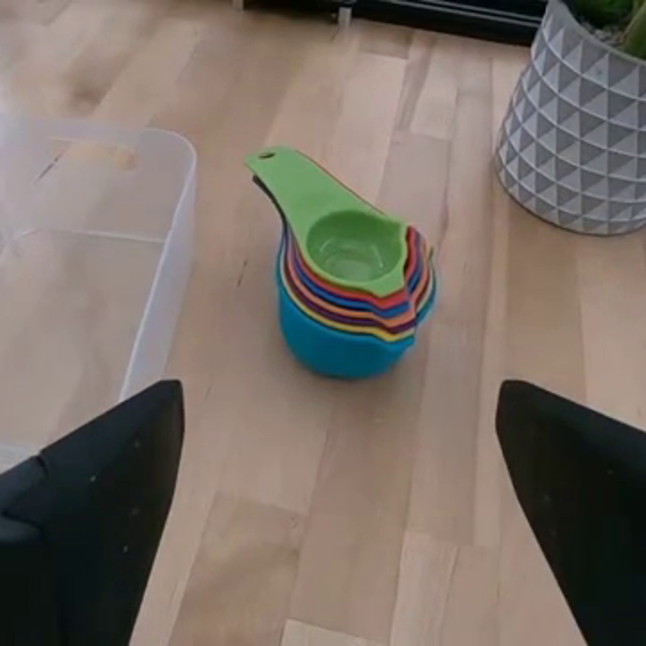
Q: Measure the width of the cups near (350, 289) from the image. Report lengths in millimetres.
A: 79 millimetres
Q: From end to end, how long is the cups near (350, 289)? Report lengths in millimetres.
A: 114 millimetres
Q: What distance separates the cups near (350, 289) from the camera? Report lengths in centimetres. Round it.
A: 28 centimetres
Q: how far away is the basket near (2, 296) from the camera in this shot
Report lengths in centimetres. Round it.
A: 36 centimetres
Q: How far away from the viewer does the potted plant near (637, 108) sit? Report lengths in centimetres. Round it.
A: 33 centimetres
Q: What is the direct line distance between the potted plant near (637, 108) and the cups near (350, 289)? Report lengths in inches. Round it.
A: 8 inches
